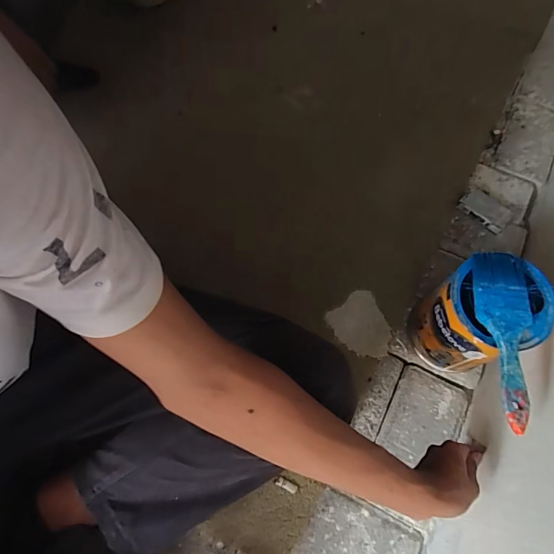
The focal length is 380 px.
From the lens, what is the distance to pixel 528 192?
0.72 metres

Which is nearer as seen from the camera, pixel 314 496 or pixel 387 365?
pixel 314 496

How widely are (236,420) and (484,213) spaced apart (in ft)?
1.92

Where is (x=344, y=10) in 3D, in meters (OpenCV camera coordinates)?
(0.157, -0.619, 0.900)

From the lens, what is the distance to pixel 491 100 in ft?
2.62

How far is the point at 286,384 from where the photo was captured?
33.5 cm

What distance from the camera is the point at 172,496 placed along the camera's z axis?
421 millimetres

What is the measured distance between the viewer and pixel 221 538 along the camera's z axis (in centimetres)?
49.5

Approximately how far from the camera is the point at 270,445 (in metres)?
0.33

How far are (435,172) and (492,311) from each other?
369mm

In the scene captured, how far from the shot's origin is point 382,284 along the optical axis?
2.095 feet

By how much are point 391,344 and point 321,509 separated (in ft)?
0.86

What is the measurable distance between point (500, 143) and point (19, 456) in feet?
3.11

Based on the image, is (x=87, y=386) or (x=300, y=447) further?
(x=87, y=386)

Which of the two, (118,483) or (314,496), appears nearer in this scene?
(118,483)

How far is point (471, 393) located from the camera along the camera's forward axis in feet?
1.93

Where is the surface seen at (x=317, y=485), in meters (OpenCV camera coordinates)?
(0.058, 0.295, 0.521)

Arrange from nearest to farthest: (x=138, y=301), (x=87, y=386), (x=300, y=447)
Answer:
1. (x=138, y=301)
2. (x=300, y=447)
3. (x=87, y=386)

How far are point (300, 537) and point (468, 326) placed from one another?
359 millimetres

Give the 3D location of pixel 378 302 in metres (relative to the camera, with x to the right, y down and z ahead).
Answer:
(0.170, 0.043, 0.627)

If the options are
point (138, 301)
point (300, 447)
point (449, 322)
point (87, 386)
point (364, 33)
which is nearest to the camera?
point (138, 301)

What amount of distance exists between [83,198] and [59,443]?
1.186 feet

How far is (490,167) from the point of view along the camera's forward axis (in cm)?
74.4
